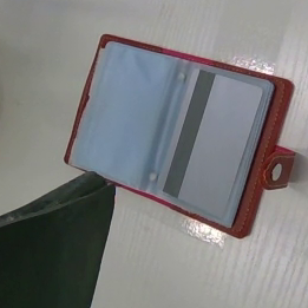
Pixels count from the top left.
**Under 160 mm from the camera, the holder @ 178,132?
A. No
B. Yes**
A

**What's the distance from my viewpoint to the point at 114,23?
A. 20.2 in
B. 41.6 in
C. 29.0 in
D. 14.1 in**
D

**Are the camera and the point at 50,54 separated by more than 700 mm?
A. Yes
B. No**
B

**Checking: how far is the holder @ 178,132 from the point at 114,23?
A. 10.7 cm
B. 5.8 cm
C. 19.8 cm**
A

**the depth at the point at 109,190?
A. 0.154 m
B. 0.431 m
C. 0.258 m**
A

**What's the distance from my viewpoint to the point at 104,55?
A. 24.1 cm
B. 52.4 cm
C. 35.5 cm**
C

